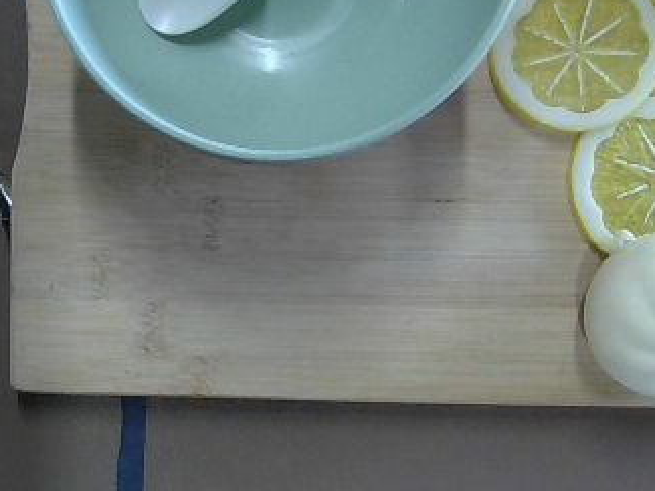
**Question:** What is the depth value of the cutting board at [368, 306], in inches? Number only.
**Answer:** 13.4

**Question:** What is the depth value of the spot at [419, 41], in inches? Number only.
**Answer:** 11.4

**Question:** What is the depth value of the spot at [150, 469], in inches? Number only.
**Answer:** 13.4

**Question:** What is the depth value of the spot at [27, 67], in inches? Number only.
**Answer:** 13.0

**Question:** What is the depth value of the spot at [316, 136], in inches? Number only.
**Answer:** 10.7

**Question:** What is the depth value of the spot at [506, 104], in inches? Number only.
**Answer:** 13.5

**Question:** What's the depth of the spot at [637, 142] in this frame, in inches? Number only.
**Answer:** 13.7

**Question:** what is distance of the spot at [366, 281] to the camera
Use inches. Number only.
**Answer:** 13.4

